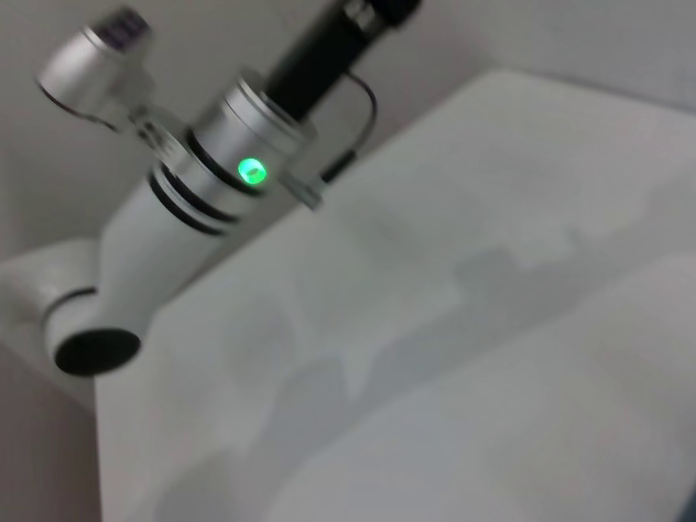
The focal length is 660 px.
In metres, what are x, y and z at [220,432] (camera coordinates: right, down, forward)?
(-0.108, 0.146, 0.571)

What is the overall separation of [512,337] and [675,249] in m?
0.123

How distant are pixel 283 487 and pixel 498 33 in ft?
1.670

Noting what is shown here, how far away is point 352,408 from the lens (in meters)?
0.503

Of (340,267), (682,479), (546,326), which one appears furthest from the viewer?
(340,267)

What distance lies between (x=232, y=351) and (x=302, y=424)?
0.158 meters

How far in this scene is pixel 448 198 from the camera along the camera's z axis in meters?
0.648

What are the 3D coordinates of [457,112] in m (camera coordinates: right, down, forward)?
(0.127, -0.171, 0.772)

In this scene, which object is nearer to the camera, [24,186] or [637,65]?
[637,65]

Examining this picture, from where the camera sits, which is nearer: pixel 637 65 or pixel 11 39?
pixel 637 65

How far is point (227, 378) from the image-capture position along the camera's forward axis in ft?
2.051

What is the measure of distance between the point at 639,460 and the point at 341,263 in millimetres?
368

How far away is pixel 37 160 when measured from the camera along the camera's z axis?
86.8 centimetres

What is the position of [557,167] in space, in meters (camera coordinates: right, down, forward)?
(0.185, -0.082, 0.590)

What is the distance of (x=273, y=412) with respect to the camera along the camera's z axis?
552 mm

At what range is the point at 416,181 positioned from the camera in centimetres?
70.7

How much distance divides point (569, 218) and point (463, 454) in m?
0.219

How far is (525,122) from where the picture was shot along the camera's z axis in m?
0.675

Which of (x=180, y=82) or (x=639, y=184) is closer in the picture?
(x=639, y=184)

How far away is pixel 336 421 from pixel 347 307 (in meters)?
0.129

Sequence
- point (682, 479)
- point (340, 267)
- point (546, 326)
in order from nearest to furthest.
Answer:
point (682, 479)
point (546, 326)
point (340, 267)

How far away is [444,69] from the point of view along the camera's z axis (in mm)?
849

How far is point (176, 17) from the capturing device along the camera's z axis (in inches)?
32.03
